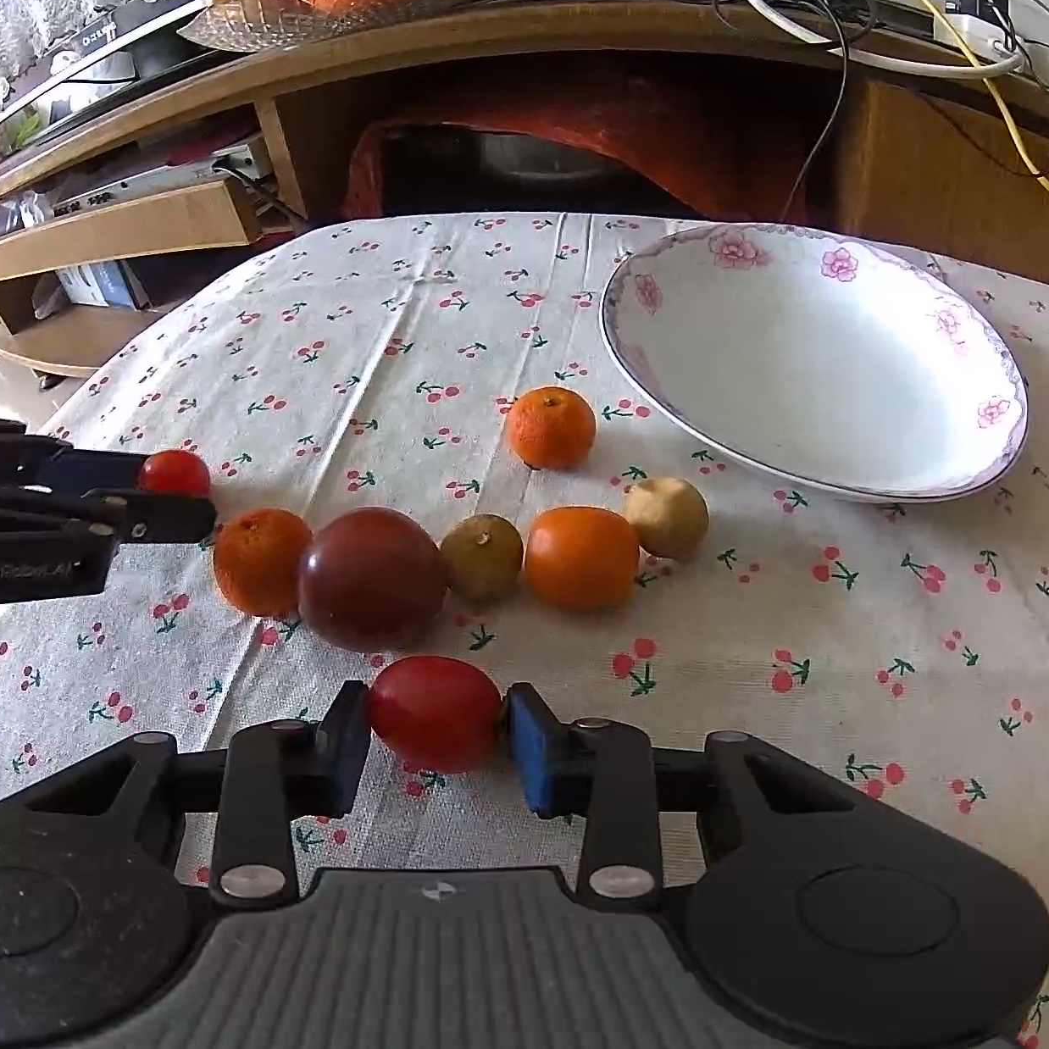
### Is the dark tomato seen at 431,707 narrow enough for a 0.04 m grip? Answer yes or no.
Yes

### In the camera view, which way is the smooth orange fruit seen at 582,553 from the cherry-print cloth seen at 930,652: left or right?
left

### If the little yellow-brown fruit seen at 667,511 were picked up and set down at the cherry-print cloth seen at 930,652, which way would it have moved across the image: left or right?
right

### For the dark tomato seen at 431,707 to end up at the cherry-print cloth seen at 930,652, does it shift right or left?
right

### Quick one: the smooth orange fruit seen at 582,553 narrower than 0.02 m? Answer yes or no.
No

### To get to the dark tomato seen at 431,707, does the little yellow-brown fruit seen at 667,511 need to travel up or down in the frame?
down

